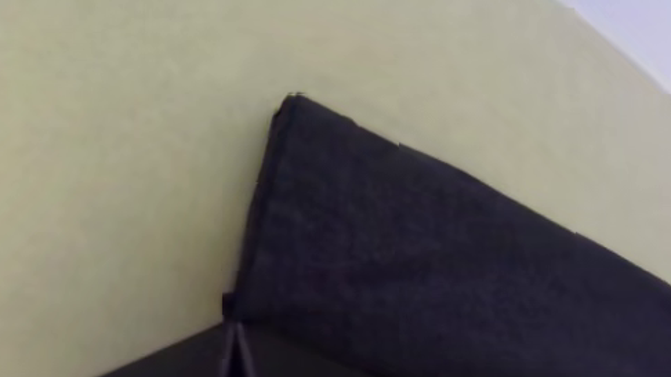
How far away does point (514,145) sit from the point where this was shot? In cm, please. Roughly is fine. 26 centimetres
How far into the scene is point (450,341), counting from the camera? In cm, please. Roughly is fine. 20 centimetres
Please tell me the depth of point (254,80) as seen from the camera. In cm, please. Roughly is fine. 20 centimetres
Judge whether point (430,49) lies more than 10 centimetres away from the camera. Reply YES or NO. YES
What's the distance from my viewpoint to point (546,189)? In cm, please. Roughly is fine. 27 centimetres
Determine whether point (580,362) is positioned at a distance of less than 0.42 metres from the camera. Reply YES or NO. YES
